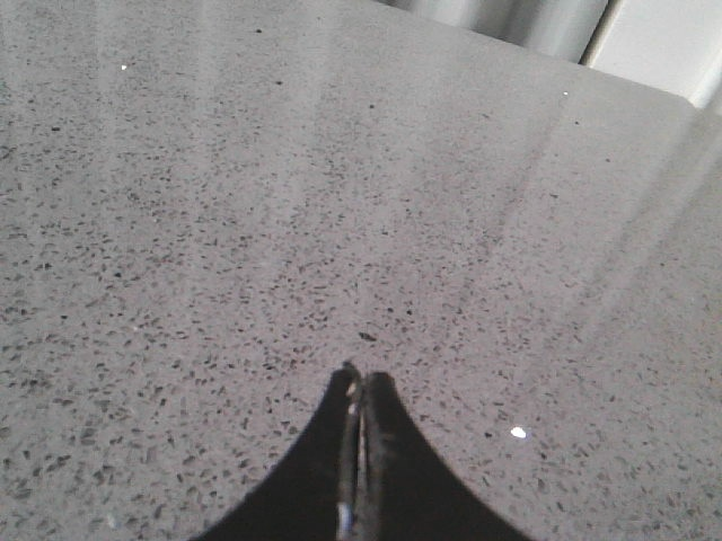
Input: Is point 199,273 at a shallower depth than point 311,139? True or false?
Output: True.
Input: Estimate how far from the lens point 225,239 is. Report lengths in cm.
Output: Measured from the camera, point 225,239 is 21.4 cm away.
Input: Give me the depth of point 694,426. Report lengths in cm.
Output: Seen from the camera, point 694,426 lies at a depth of 20.1 cm.
